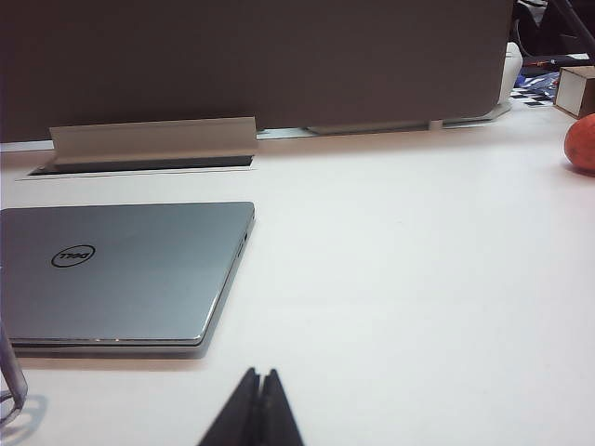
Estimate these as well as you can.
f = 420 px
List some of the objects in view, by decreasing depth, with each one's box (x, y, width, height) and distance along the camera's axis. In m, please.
- cardboard box: [554, 66, 41, 53], 0.756 m
- gray metal object: [50, 117, 207, 49], 0.742 m
- gray metal object: [0, 0, 512, 141], 0.697 m
- gray laptop: [0, 203, 254, 149], 0.381 m
- gray metal object: [0, 321, 28, 106], 0.251 m

